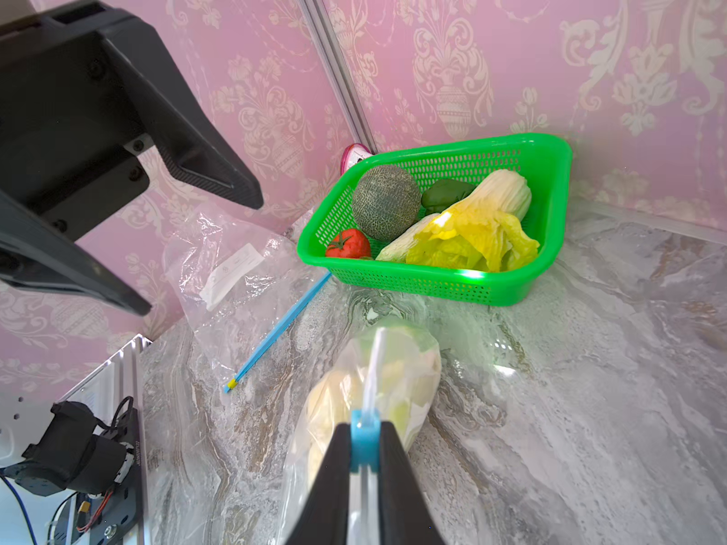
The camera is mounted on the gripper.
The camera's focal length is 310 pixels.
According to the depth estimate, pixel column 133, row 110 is 14.1 cm from the camera.
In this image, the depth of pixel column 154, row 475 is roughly 45.0 cm.
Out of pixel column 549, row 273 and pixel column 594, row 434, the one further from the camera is pixel column 549, row 273.
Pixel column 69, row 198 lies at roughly 13.3 cm from the camera.
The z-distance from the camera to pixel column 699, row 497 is 24.1 cm.
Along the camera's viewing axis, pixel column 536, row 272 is 30.8 cm out.
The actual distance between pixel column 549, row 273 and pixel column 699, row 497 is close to 23.3 cm.
